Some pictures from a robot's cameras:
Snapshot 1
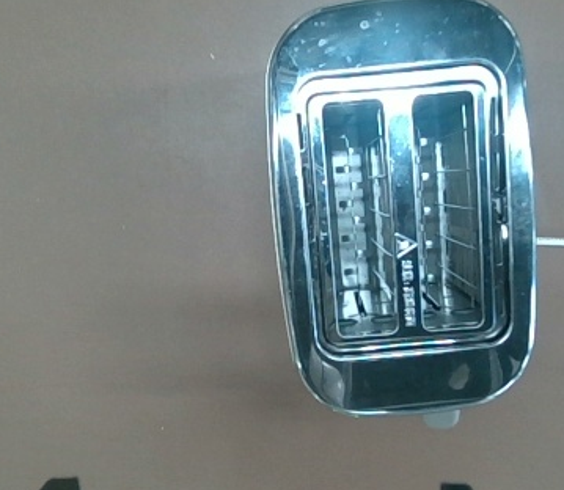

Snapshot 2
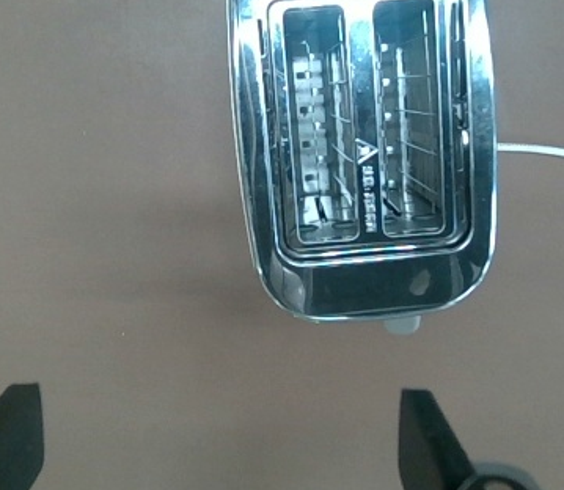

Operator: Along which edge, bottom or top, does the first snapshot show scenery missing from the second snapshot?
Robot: Top
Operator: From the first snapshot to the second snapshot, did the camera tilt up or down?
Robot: Down
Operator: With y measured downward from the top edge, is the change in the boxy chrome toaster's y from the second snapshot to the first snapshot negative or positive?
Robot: Positive
